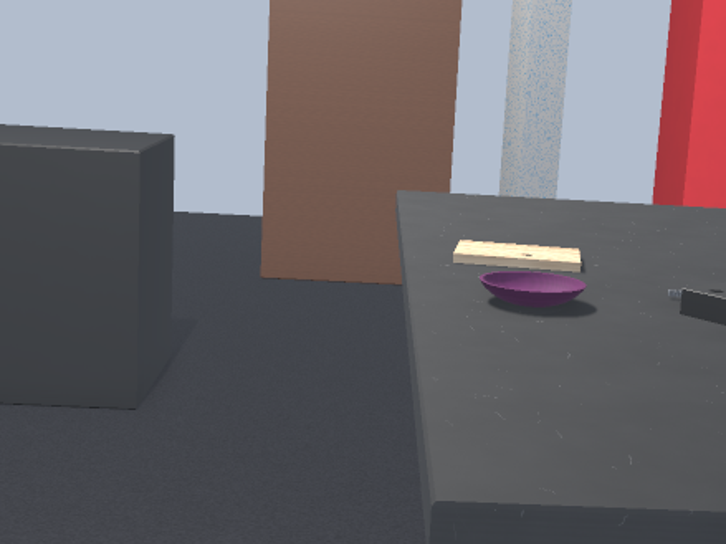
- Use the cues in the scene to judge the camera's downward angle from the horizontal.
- Roughly 11 degrees.
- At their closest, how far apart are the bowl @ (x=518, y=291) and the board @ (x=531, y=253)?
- Roughly 10.7cm.
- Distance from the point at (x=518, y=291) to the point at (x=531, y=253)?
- Roughly 21.5cm.
